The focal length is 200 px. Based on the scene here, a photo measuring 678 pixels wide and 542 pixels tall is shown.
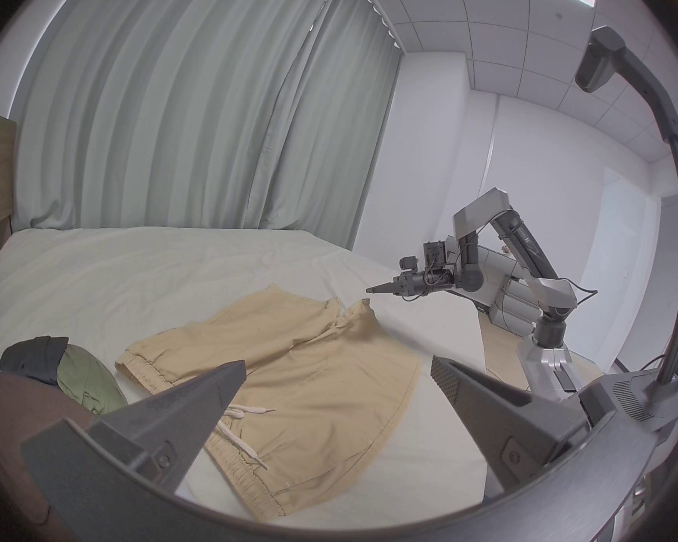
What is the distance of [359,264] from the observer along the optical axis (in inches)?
46.50

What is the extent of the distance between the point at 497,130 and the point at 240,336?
10.537 feet

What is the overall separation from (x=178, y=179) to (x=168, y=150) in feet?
0.541

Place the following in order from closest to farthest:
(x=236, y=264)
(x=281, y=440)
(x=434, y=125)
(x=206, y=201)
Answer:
(x=281, y=440) → (x=236, y=264) → (x=206, y=201) → (x=434, y=125)

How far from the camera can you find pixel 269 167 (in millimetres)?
1188

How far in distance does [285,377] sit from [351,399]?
116 millimetres

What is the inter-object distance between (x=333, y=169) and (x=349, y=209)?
0.477 meters

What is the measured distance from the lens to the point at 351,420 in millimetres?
268

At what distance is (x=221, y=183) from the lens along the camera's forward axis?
3.402 feet

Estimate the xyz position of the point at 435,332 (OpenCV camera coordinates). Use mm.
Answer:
(323, 208, 618)

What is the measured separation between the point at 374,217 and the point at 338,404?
2.172 meters

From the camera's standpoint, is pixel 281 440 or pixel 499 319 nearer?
pixel 281 440

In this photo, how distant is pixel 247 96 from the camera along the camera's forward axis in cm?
85.6

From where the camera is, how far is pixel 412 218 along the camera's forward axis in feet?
6.919

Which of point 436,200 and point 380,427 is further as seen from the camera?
point 436,200

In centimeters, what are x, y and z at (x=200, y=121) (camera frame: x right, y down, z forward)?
(-72.5, -78.0, 73.9)

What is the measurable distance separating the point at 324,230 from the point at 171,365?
187.1 centimetres

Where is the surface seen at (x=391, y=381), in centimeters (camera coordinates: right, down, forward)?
(10.8, 22.6, 37.0)

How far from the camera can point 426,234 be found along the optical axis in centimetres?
217.1

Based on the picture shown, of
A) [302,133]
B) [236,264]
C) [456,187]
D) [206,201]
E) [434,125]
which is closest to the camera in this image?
[236,264]

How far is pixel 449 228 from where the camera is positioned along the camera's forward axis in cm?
227.4

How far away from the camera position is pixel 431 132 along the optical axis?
5.831 ft
